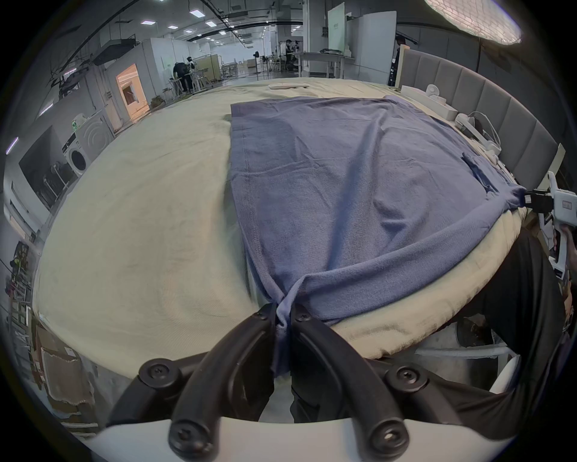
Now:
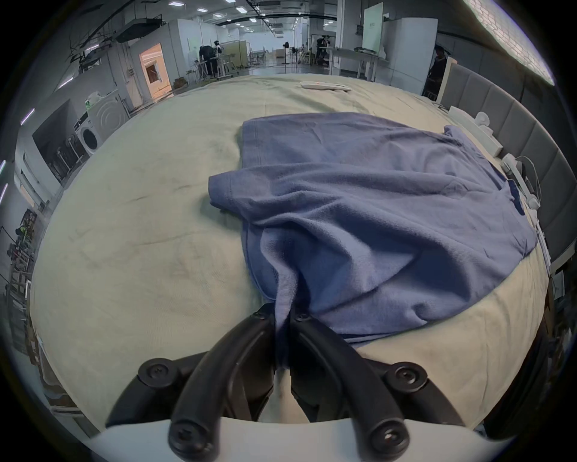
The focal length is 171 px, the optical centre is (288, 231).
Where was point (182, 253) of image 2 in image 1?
[201, 162]
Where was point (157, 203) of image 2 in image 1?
[180, 152]
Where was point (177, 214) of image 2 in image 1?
[195, 152]
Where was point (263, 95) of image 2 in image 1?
[241, 97]
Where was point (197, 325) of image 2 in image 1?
[210, 183]
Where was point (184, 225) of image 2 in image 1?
[202, 154]
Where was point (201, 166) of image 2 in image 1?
[206, 134]
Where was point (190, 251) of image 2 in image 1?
[206, 160]
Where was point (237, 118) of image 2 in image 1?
[225, 111]
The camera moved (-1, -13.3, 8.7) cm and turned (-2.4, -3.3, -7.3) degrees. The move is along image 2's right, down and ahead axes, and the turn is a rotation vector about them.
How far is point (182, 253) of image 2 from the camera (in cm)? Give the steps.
Match in image 1: (201, 162)
Lens distortion: too large to triangulate
Depth ≈ 11.7 cm
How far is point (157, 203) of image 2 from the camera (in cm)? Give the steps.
Match in image 1: (180, 152)
Lens distortion: too large to triangulate
Depth ≈ 14.6 cm
